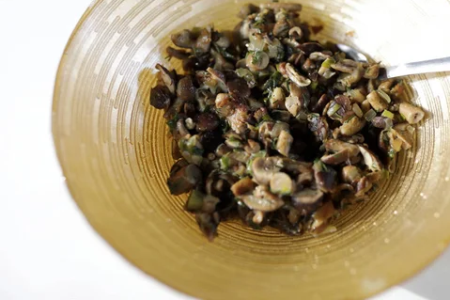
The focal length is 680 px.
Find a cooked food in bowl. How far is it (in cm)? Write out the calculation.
Position in the image: (276, 122)
Edges: (150, 96), (408, 149)
Span in the image = √((408 − 150)² + (149 − 96)²) = 263 px
True span ≈ 12.0 cm
Depth = focal length × true span / span in the image = 680 × 12.0 / 263 = 31.0 cm
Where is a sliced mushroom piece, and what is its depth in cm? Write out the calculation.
Position in the image: (262, 202)
Edges: (240, 198), (283, 205)
Span in the image = √((283 − 240)² + (205 − 198)²) = 44 px
True span ≈ 1.8 cm
Depth = focal length × true span / span in the image = 680 × 1.8 / 44 = 27.8 cm
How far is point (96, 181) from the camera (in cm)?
28.2
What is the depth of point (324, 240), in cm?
29.6
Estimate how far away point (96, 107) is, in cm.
29.9
